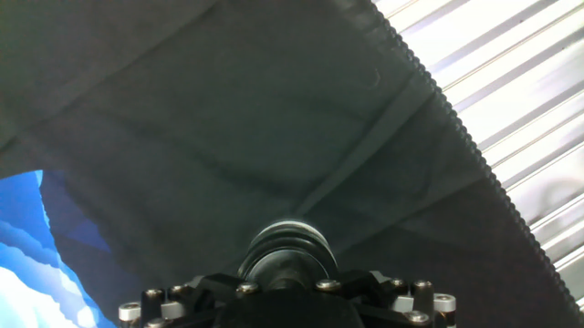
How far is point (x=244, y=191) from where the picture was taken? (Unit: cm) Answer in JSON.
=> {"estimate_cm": 35.2}
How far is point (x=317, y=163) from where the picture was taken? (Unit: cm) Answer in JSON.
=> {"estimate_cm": 35.2}
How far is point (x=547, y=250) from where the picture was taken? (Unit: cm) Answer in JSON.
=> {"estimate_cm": 35.8}
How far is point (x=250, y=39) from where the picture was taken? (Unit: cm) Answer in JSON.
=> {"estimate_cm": 35.0}
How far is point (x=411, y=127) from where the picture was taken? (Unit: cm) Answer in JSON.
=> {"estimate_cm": 35.3}
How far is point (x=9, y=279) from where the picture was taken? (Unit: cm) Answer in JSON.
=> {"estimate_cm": 35.1}
